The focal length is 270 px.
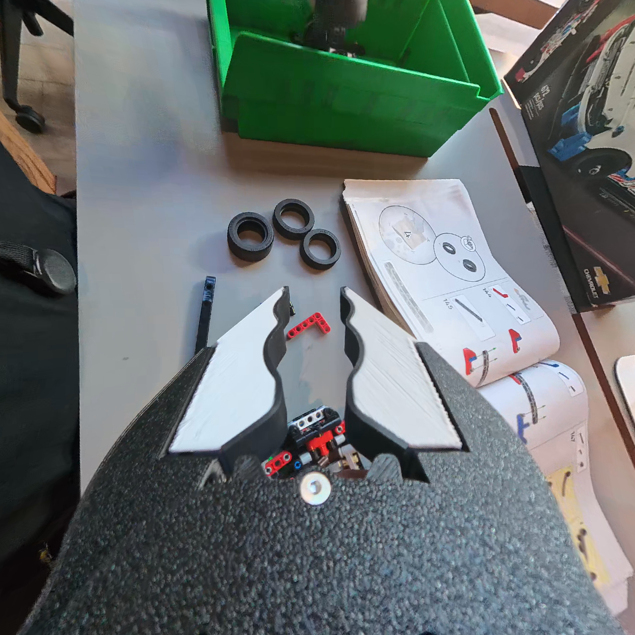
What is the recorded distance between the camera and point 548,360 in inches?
12.54

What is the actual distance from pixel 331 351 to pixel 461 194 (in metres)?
0.298

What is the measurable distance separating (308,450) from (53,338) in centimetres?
20.2

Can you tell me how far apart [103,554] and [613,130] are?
0.630 m

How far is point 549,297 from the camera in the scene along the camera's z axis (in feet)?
1.246

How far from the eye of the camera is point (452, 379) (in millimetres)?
82

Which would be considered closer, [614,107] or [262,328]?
[262,328]

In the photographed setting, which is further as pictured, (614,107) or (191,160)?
(614,107)

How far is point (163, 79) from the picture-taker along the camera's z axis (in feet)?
0.957

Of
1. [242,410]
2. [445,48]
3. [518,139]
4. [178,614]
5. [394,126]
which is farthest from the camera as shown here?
[518,139]

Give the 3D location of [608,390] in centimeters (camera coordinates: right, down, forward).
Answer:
(40.0, 10.1, 36.6)

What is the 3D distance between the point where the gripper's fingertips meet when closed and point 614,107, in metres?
0.541

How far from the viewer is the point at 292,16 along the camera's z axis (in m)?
0.346

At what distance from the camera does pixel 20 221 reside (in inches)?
7.17

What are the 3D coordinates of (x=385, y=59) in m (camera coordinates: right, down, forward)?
(0.104, -0.399, 0.411)

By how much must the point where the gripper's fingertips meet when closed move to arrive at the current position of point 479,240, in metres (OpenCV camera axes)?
(0.218, -0.090, 0.207)

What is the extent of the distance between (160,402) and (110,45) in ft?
1.365

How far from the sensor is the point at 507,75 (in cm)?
49.0

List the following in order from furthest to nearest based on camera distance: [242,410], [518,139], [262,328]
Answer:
[518,139] > [262,328] > [242,410]

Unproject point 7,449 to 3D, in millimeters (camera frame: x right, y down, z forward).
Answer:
(-179, 76, 154)

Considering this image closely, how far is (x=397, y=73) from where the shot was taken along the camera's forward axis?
24.8cm

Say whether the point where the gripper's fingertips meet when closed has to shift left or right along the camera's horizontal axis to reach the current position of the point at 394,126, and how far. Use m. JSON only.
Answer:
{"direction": "right", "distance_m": 0.090}

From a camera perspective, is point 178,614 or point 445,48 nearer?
point 178,614

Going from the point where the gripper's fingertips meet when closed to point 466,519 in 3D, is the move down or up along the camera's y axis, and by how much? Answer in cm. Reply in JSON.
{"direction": "down", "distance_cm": 5.0}

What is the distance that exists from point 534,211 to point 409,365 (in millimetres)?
502

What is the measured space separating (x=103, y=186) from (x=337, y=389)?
0.288 metres

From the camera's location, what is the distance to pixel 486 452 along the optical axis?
0.062 meters
